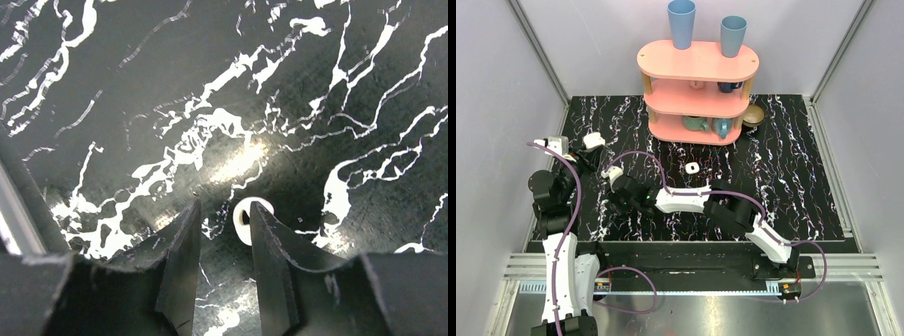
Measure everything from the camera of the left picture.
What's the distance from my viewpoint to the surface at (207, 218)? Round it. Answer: ~18 cm
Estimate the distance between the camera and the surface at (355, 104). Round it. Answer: ~16 cm
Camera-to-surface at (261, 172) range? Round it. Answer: ~17 cm
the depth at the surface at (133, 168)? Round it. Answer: ~19 cm
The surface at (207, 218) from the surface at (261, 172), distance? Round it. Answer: ~5 cm
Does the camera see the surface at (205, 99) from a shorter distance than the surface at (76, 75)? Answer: Yes
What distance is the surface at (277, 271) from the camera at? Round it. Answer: ~7 cm
